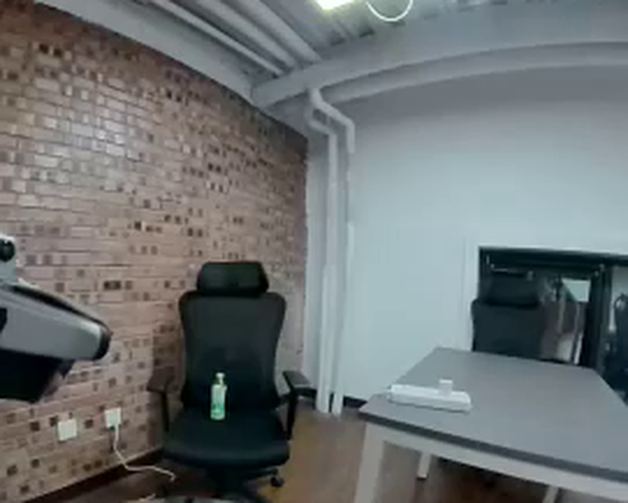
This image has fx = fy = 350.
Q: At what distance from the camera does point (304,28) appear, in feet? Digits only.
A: 7.8
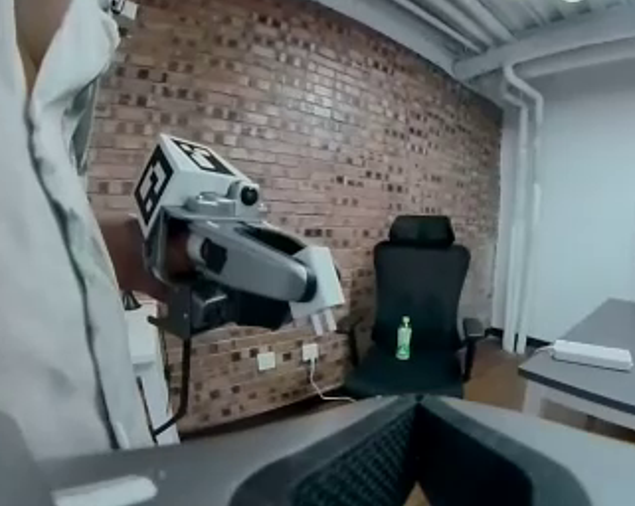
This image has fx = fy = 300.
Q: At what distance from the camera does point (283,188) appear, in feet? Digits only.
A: 4.8
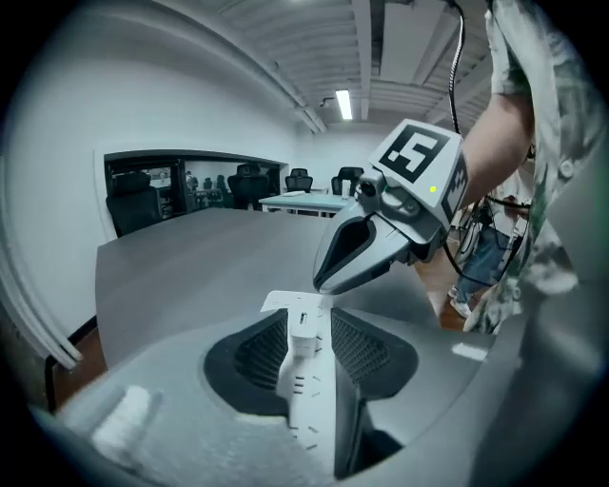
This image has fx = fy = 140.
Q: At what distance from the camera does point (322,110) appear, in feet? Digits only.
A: 8.6
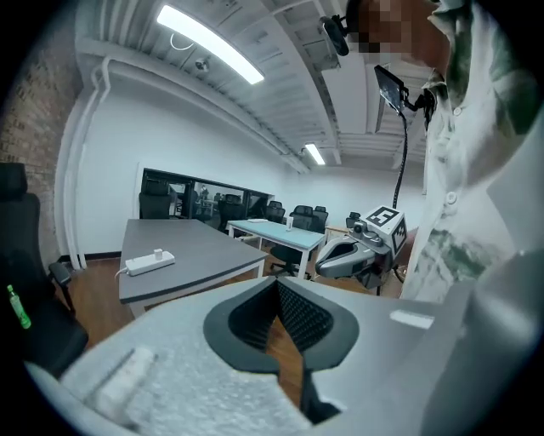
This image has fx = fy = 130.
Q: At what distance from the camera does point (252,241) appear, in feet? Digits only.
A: 9.7
